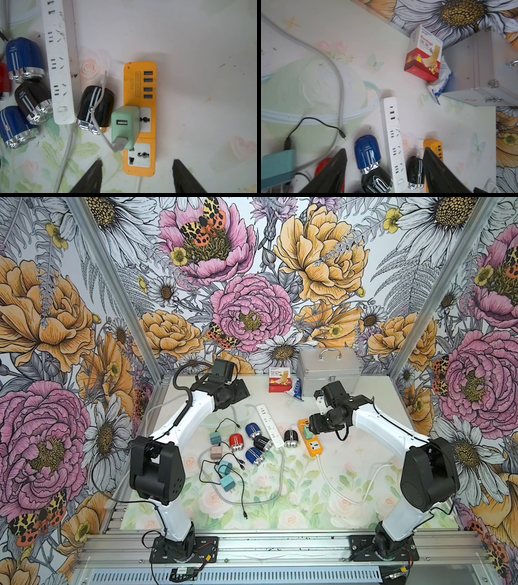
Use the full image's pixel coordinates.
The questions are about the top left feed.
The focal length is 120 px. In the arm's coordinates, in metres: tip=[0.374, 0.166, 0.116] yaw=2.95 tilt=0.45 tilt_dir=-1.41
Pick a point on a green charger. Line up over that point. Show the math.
Green charger: pixel (125, 126)
Going straight down, the gripper lands at: (146, 132)
Offset right in the image ≈ -0.018 m
Offset up in the image ≈ 0.021 m
Image right, in the arm's axes = (cos(yaw), sin(yaw)) = (cos(2.95), sin(2.95)) = (-0.982, 0.190)
Image up, in the arm's axes = (-sin(yaw), cos(yaw)) = (-0.190, -0.982)
Move = offset right · image right + offset up · image up = -0.018 · (-0.982, 0.190) + 0.021 · (-0.190, -0.982) = (0.014, -0.024) m
Goal = tip + move = (0.374, 0.166) + (0.014, -0.024) = (0.388, 0.142) m
Length of the move = √(0.014² + (-0.024)²) = 0.028 m
Lined up before moving (within 0.02 m)? 0.028 ≥ 0.02, so no
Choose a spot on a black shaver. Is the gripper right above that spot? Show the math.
Black shaver: pixel (104, 109)
Going straight down, the gripper lands at: (146, 132)
Offset right in the image ≈ -0.066 m
Offset up in the image ≈ 0.031 m
Image right, in the arm's axes = (cos(yaw), sin(yaw)) = (cos(2.95), sin(2.95)) = (-0.982, 0.190)
Image up, in the arm's axes = (-sin(yaw), cos(yaw)) = (-0.190, -0.982)
Move = offset right · image right + offset up · image up = -0.066 · (-0.982, 0.190) + 0.031 · (-0.190, -0.982) = (0.059, -0.043) m
Goal = tip + move = (0.374, 0.166) + (0.059, -0.043) = (0.433, 0.123) m
Length of the move = √(0.059² + (-0.043)²) = 0.073 m
Lined up (within 0.02 m)? 0.073 ≥ 0.02, so no
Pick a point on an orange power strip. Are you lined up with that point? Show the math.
Orange power strip: pixel (140, 79)
Going straight down, the gripper lands at: (146, 132)
Offset right in the image ≈ -0.010 m
Offset up in the image ≈ 0.073 m
Image right, in the arm's axes = (cos(yaw), sin(yaw)) = (cos(2.95), sin(2.95)) = (-0.982, 0.190)
Image up, in the arm's axes = (-sin(yaw), cos(yaw)) = (-0.190, -0.982)
Move = offset right · image right + offset up · image up = -0.010 · (-0.982, 0.190) + 0.073 · (-0.190, -0.982) = (-0.004, -0.074) m
Goal = tip + move = (0.374, 0.166) + (-0.004, -0.074) = (0.370, 0.092) m
Length of the move = √((-0.004)² + (-0.074)²) = 0.074 m
Lined up (within 0.02 m)? 0.074 ≥ 0.02, so no
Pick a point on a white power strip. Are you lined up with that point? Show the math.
White power strip: pixel (59, 62)
Going straight down, the gripper lands at: (146, 132)
Offset right in the image ≈ -0.147 m
Offset up in the image ≈ 0.103 m
Image right, in the arm's axes = (cos(yaw), sin(yaw)) = (cos(2.95), sin(2.95)) = (-0.982, 0.190)
Image up, in the arm's axes = (-sin(yaw), cos(yaw)) = (-0.190, -0.982)
Move = offset right · image right + offset up · image up = -0.147 · (-0.982, 0.190) + 0.103 · (-0.190, -0.982) = (0.125, -0.129) m
Goal = tip + move = (0.374, 0.166) + (0.125, -0.129) = (0.499, 0.037) m
Length of the move = √(0.125² + (-0.129)²) = 0.180 m
Lined up (within 0.02 m)? 0.180 ≥ 0.02, so no
